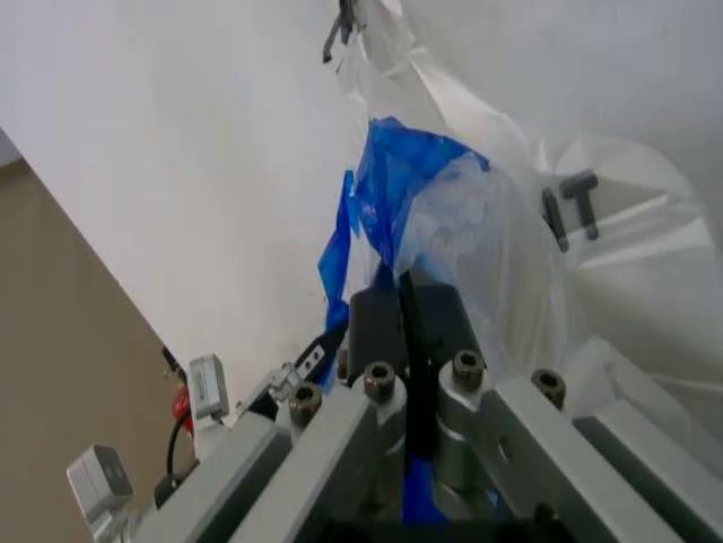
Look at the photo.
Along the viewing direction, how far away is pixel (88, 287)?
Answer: around 74.3 in
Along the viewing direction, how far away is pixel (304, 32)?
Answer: around 13.0 in
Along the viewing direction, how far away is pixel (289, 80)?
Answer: around 14.2 in
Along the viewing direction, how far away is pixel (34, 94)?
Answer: around 23.5 in
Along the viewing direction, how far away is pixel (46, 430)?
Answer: around 64.8 in
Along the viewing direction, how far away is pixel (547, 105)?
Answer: around 10.1 in
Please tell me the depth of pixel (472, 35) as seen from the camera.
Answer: around 10.5 in
